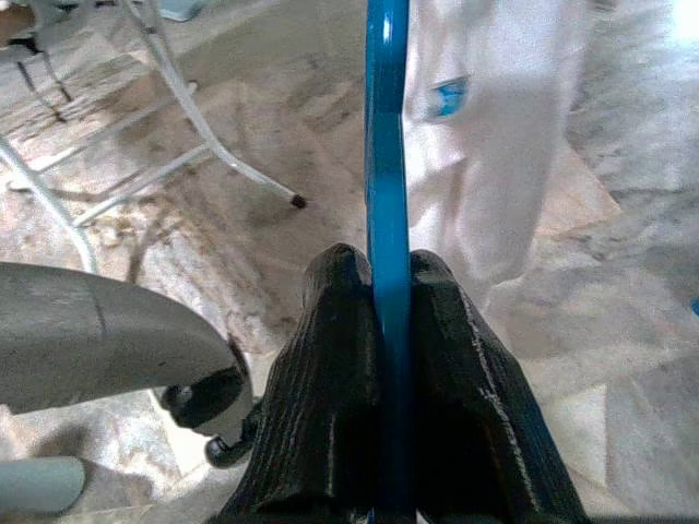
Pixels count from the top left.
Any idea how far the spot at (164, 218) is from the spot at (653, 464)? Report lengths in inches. roughly 42.9 inches
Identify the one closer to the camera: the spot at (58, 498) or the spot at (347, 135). the spot at (58, 498)
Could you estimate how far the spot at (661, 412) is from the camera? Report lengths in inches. roughly 29.4 inches
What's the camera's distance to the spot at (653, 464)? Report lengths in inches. roughly 28.0 inches
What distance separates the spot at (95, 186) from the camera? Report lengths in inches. roughly 45.6 inches
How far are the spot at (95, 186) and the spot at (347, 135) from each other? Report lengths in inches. roughly 26.5 inches
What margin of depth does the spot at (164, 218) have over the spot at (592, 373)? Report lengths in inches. roughly 11.1 inches
